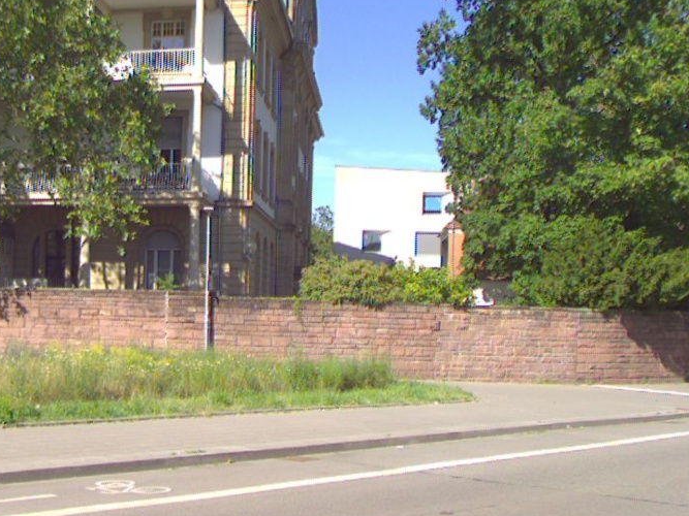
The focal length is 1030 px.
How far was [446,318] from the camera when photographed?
31895 mm

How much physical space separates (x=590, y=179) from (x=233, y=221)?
14.1 m

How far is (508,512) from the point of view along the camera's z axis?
9.49 m

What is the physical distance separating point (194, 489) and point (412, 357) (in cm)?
2172

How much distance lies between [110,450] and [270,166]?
38960 mm

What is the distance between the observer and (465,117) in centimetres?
4337

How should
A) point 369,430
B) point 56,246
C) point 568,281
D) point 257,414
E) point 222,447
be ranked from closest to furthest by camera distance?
1. point 222,447
2. point 369,430
3. point 257,414
4. point 568,281
5. point 56,246

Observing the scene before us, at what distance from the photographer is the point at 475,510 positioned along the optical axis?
949cm

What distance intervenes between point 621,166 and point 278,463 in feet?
81.8

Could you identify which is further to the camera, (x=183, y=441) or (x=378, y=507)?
(x=183, y=441)

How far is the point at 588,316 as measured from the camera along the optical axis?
113 feet

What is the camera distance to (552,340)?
33.6 metres

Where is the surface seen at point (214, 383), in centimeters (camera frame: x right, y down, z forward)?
(-244, 228, 1936)

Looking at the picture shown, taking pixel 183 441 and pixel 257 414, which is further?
pixel 257 414

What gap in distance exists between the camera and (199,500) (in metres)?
9.35

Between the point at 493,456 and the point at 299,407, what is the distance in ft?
16.7

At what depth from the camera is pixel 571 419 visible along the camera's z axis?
19.9 meters

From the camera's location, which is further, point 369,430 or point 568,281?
point 568,281

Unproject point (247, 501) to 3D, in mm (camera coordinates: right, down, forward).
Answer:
(-883, 2172, 9466)

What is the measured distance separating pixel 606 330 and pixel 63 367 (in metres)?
21.6

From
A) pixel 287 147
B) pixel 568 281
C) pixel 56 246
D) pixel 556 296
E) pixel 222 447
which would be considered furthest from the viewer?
pixel 287 147

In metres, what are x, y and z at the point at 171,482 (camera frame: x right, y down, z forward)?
(-1.77, 2.24, 10.47)

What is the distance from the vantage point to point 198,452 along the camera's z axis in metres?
12.3
